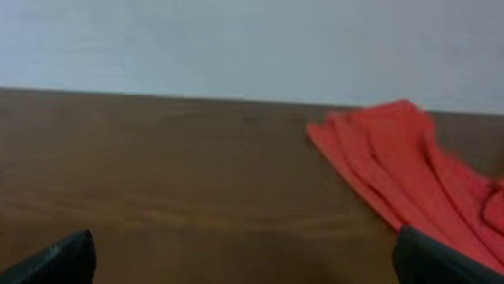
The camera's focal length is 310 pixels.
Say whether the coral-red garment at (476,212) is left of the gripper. No.
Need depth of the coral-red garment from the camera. That's 34.1 cm.
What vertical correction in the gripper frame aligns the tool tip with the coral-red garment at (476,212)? Go 14.3 cm down.
